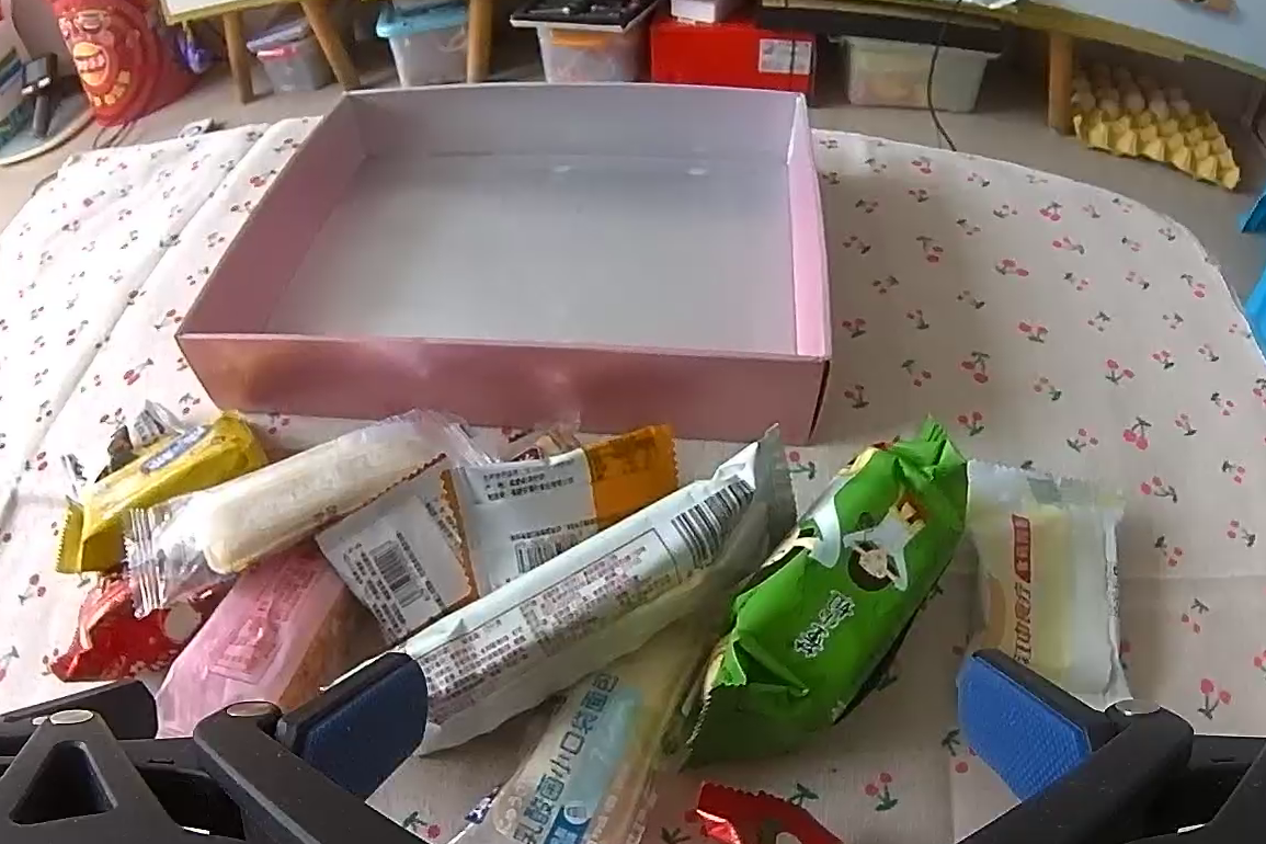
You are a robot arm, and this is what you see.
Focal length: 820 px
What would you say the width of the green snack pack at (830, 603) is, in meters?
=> 0.041 m
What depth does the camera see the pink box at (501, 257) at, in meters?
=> 0.365 m
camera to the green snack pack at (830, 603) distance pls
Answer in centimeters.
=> 21.0 cm
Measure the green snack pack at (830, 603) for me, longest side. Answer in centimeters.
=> 11.7 cm
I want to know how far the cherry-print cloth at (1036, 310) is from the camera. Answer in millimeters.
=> 354 mm
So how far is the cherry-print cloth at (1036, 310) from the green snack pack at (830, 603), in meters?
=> 0.218 m
